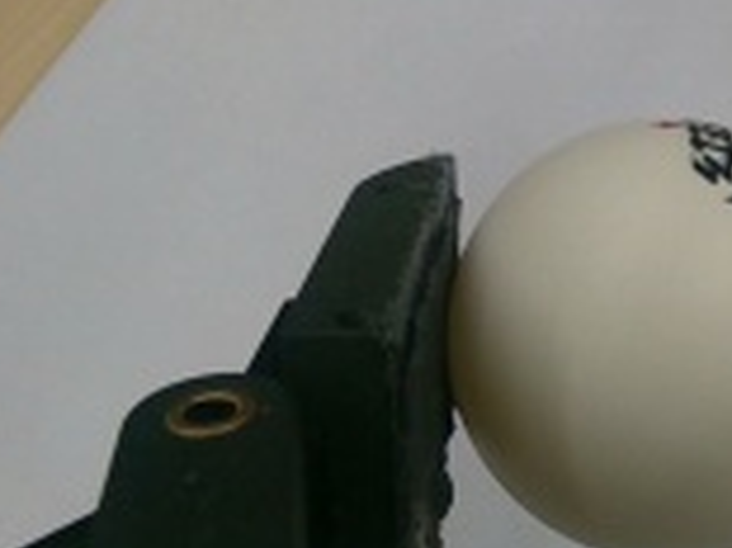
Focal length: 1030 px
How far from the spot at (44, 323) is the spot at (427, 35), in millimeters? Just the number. 168
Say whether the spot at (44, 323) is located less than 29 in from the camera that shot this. Yes
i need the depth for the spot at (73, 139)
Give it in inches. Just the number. 16
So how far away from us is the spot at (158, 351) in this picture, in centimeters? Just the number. 36
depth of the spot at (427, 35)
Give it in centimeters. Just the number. 39
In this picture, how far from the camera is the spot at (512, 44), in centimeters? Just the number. 37
